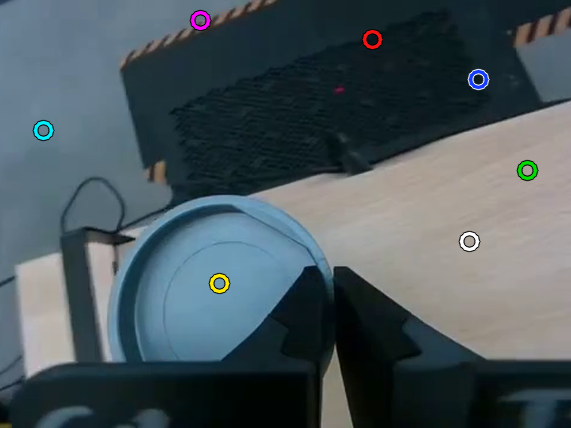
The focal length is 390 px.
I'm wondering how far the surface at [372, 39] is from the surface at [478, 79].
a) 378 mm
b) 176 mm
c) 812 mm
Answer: b)
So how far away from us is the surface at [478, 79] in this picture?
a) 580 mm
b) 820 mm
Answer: a)
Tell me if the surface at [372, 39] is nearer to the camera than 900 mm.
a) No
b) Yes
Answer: b)
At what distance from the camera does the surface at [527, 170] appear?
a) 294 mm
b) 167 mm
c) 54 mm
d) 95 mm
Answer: a)
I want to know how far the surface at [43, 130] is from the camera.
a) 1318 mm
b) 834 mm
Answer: a)
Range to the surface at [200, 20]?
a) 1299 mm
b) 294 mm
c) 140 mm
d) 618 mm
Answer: a)
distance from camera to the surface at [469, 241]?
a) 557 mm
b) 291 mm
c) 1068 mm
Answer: b)
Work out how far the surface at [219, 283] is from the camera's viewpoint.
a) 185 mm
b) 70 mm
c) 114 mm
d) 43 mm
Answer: c)
